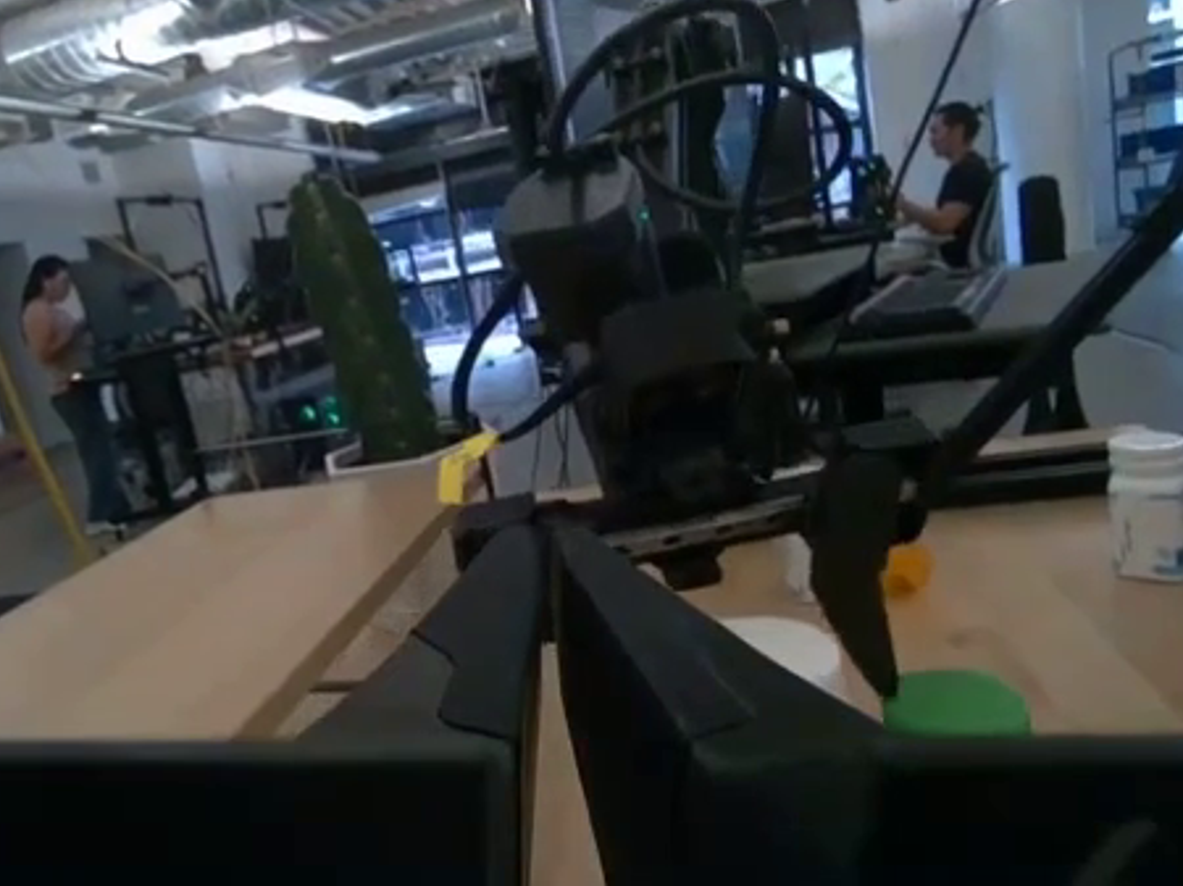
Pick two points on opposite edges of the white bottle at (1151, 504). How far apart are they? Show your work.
Real span: about 9.0 cm
Edges: (1147, 431), (1156, 580)
Span in the image = sqrt((1156 - 1147)^2 + (580 - 431)^2) = 149 px
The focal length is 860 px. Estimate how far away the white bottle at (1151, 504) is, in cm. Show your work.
Depth = focal length * real span / span in the image = 860 * 9.0 / 149 = 51.9 cm
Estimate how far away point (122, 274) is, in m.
4.005
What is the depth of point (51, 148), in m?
4.804
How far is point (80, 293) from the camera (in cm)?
378.2
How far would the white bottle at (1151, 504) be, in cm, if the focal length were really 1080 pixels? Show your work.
Depth = focal length * real span / span in the image = 1080 * 9.0 / 149 = 65.2 cm
